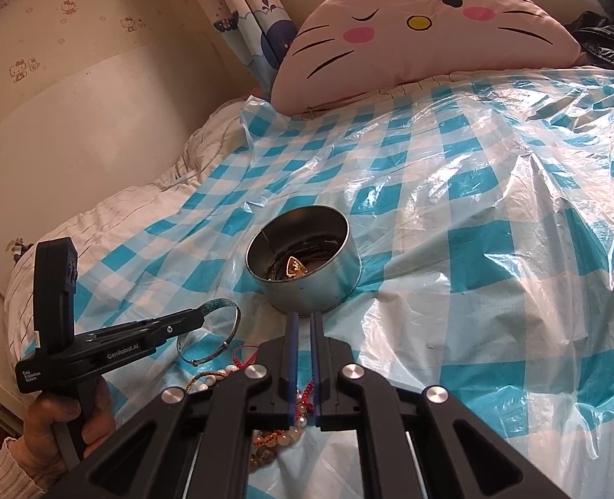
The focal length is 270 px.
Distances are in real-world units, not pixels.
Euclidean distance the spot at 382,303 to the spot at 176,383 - 0.18 m
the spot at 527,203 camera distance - 0.16 m
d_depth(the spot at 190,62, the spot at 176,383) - 0.71 m
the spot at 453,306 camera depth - 0.16 m
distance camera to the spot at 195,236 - 0.40 m
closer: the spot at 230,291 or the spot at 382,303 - The spot at 382,303
